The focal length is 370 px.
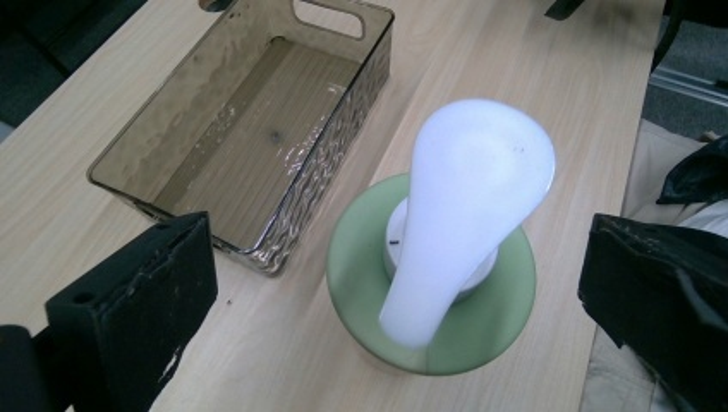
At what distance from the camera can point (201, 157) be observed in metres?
0.374

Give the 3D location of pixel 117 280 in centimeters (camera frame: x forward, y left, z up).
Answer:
(6.0, 4.0, -1.2)

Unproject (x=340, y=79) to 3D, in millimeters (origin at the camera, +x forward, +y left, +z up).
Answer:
(411, 26, 140)

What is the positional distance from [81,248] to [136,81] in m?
0.197

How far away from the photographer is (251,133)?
38.4 cm

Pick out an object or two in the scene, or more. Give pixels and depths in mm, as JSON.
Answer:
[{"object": "rippled-wall bin", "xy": [344, 103], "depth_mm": 309}]

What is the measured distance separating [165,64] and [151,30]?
0.065 m

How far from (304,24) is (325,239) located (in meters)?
0.242

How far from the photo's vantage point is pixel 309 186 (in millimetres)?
306

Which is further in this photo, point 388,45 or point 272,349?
point 388,45

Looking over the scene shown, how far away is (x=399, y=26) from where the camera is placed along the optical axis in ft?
1.462

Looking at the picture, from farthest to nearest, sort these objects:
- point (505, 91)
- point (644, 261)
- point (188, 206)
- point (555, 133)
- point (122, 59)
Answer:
point (122, 59) → point (505, 91) → point (555, 133) → point (188, 206) → point (644, 261)

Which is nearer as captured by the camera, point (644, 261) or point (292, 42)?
point (644, 261)

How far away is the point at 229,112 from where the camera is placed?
396 mm

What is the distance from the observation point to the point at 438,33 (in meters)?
0.439

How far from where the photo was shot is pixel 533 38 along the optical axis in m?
0.434

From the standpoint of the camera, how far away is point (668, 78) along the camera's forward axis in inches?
41.12

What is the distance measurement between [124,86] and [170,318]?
0.445m
